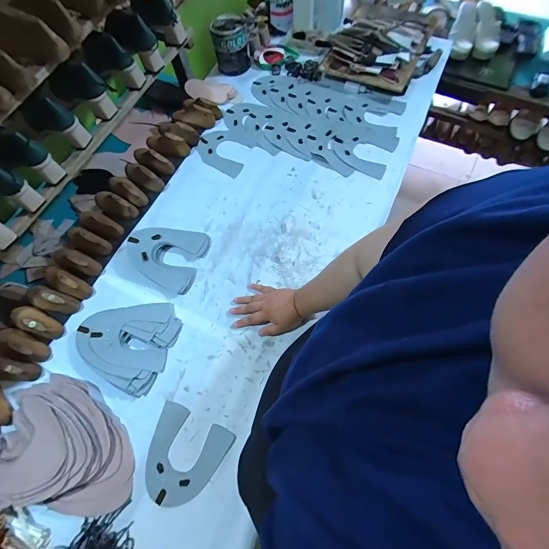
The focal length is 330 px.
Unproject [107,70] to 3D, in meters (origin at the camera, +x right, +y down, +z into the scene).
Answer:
(-0.458, -0.559, 0.902)

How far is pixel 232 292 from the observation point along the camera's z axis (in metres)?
0.773

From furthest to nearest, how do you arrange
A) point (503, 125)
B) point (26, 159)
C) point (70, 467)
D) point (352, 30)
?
point (503, 125) → point (352, 30) → point (26, 159) → point (70, 467)

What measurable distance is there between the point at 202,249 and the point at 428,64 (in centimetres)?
87.6

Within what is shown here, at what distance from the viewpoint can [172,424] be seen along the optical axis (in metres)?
0.670

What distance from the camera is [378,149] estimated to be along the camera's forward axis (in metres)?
0.906

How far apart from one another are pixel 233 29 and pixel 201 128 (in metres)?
0.300

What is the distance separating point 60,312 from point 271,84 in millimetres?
888

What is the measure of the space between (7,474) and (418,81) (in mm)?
1414

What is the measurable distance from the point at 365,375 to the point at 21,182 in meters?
0.815

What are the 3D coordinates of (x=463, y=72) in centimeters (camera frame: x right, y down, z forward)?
(67.1, -71.7, 117.2)

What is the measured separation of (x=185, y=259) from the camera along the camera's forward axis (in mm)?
815

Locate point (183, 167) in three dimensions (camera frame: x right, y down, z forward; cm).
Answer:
(-25.5, -30.0, 92.7)

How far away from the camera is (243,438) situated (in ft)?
2.126

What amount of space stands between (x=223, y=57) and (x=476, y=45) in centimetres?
87.8

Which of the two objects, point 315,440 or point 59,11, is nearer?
point 315,440

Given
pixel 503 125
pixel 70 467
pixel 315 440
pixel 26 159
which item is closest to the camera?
pixel 315 440

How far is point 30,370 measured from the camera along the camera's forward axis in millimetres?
705

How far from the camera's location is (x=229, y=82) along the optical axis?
1.029m

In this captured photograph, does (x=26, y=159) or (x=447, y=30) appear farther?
(x=447, y=30)

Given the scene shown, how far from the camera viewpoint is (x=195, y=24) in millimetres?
1478

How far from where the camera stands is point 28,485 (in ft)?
1.949

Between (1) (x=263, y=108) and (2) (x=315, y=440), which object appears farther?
(1) (x=263, y=108)
